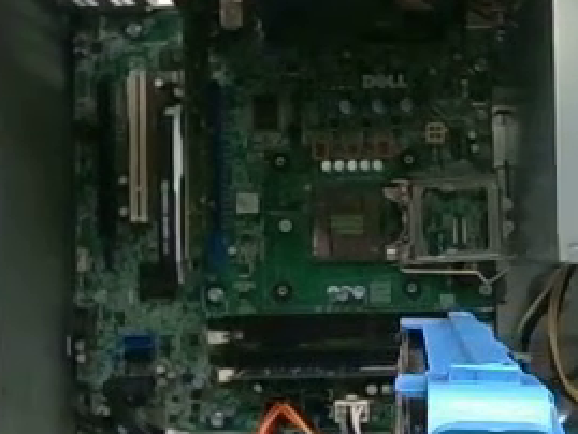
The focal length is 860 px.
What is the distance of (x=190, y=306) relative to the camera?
504 millimetres

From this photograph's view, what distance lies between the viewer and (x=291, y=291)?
49.6 cm

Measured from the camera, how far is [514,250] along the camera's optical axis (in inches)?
17.74

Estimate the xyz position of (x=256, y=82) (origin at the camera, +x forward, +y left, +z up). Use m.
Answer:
(0.507, 0.017, 0.078)

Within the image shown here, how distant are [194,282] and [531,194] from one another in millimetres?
205

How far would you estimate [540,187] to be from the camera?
383 mm

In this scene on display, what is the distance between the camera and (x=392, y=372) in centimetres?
47.5

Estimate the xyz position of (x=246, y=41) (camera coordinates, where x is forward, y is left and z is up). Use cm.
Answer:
(50.8, 2.4, 10.2)

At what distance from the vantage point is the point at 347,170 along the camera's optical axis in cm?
49.7

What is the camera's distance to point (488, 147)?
488mm

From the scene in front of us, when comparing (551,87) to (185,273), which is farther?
(185,273)

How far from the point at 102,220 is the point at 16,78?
0.112 m

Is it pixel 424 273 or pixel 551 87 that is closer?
pixel 551 87

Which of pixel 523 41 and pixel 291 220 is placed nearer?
pixel 523 41

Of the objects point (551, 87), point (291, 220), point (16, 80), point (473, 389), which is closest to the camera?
point (473, 389)

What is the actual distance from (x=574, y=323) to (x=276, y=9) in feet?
0.817

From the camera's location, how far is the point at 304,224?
1.636 feet

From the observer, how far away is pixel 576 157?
34.6 cm

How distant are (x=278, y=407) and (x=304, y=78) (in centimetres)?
18.8

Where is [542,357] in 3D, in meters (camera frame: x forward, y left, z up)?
(0.478, -0.147, -0.082)

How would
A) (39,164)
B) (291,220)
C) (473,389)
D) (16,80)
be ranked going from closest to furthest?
(473,389) < (16,80) < (39,164) < (291,220)

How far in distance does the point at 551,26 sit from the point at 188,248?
205 mm

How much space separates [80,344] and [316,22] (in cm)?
22.5
